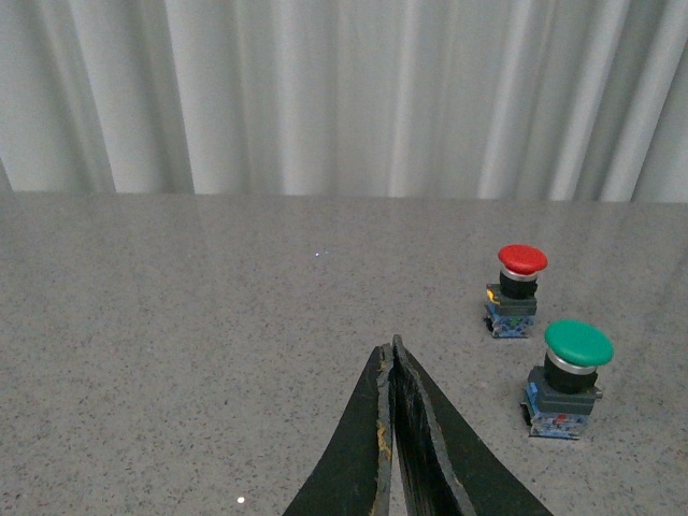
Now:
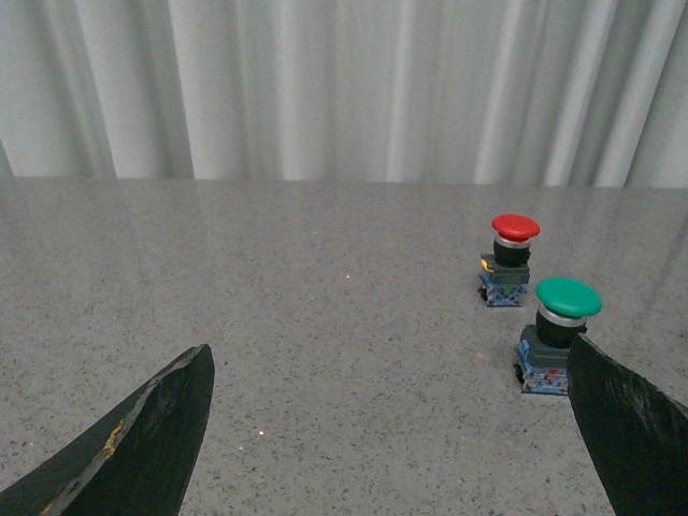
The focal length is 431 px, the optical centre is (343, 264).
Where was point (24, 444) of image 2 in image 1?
[17, 496]
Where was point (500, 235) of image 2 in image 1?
[507, 268]
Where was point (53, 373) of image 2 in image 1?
[48, 414]
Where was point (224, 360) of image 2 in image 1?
[223, 399]
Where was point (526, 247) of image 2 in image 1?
[533, 280]
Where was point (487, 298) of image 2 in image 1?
[493, 329]
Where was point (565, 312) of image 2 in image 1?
[575, 360]
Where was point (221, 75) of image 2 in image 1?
[221, 90]
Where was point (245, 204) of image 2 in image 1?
[246, 222]
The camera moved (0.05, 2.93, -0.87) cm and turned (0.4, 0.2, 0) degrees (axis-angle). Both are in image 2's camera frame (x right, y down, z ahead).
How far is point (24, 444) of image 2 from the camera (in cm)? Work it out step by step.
In image 1: (17, 496)
Lens distortion: small
Without the rotation = (17, 496) rotated by (-0.4, -0.2, 0) degrees = (13, 501)
Parallax in y = 501 - 444 = 57 px
Pixels from centre = 501 - 264 = 237 px
Depth = (focal length * move down - pixels from centre * move ahead) / parallax = (431 * 2.93 - 237 * (-0.87)) / 57 = (1262.83 - (-206.19)) / 57 = 1469.02 / 57 = 25.8 cm
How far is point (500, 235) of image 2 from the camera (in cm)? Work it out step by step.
In image 1: (507, 268)
Lens distortion: small
Without the rotation = (507, 268) rotated by (-0.4, -0.2, 0) degrees = (505, 271)
Parallax in y = 271 - 235 = 36 px
Pixels from centre = 271 - 264 = 7 px
Depth = (focal length * move down - pixels from centre * move ahead) / parallax = (431 * 2.93 - 7 * (-0.87)) / 36 = (1262.83 - (-6.09)) / 36 = 1268.92 / 36 = 35.2 cm
